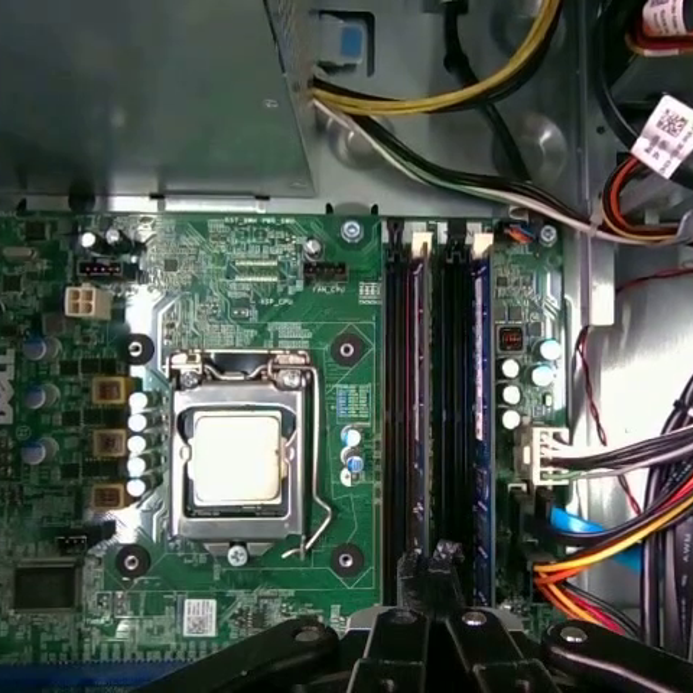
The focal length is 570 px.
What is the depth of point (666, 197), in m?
0.181
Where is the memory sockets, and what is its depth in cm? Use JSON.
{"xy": [438, 391], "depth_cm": 20.2}
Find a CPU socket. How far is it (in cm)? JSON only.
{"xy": [238, 459], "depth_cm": 19.7}
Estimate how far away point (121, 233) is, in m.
0.195
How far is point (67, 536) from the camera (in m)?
0.198
